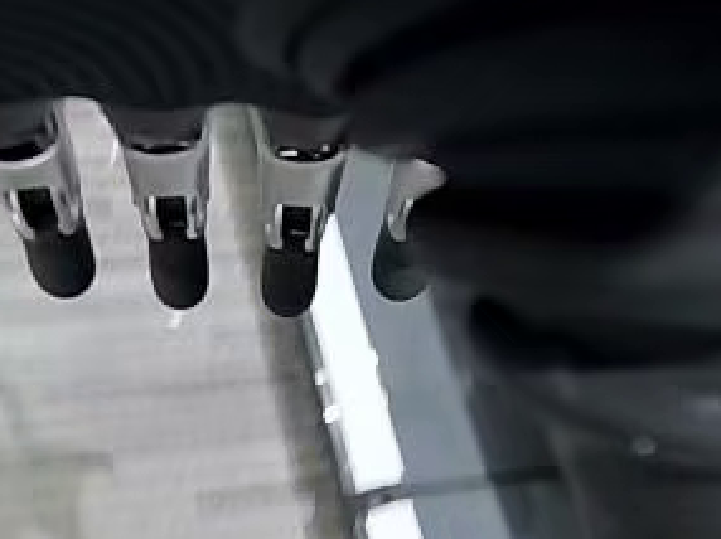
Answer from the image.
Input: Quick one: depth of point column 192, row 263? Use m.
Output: approx. 0.174 meters
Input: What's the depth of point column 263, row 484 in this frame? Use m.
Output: approx. 0.696 meters
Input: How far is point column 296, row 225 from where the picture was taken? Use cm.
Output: approx. 14.4 centimeters
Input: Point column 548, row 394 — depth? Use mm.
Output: approx. 68 millimeters
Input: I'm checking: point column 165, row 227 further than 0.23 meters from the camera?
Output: no
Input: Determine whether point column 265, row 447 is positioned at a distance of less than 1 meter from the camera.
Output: yes
